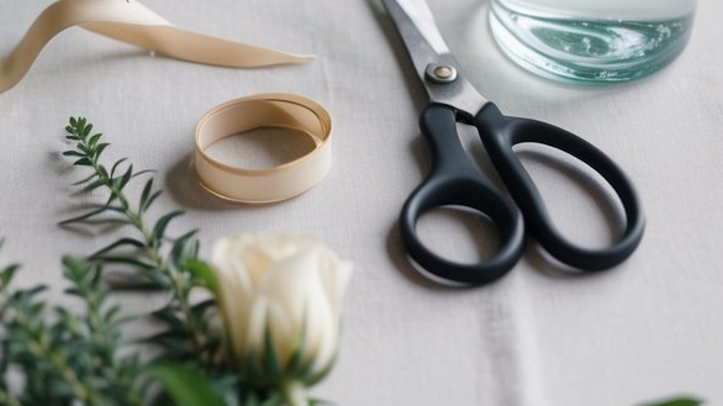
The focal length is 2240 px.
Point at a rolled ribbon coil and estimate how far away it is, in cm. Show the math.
Location: (275, 174)
Edge pixels: (194, 163), (331, 132)
Size in pixels = √((331 - 194)² + (163 - 132)²) = 140 px
True size ≈ 5.0 cm
Depth = focal length × true size / size in pixels = 2240 × 5.0 / 140 = 80.0 cm
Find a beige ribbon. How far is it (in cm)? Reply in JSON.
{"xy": [125, 31], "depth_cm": 86.4}
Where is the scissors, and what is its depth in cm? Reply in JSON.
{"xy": [495, 141], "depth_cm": 79.8}
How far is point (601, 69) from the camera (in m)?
0.842
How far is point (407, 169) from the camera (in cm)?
81.1
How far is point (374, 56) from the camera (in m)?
0.864
